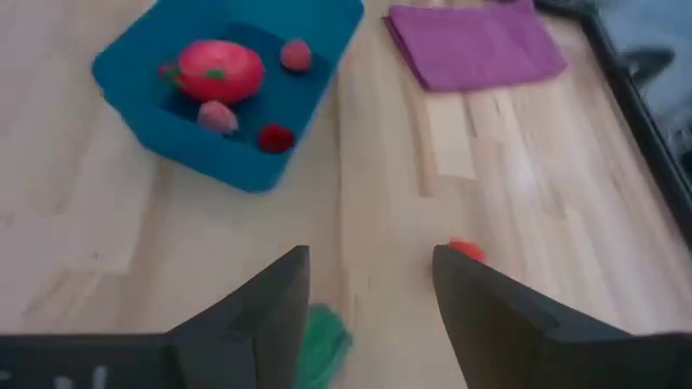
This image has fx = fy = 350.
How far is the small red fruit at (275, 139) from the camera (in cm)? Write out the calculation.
Physical size ≈ 2.6 cm
Endpoints: (261, 133), (290, 147)
Apparent size = sqrt((290 - 261)^2 + (147 - 133)^2) = 32 px
Depth = focal length * physical size / apparent size = 350 * 2.6 / 32 = 28.4 cm
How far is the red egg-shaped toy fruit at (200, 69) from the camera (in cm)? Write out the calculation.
Physical size ≈ 7.3 cm
Endpoints: (164, 66), (264, 75)
Apparent size = sqrt((264 - 164)^2 + (75 - 66)^2) = 100 px
Depth = focal length * physical size / apparent size = 350 * 7.3 / 100 = 25.6 cm
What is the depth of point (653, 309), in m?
0.32
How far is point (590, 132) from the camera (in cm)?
41.4
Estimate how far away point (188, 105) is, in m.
0.27
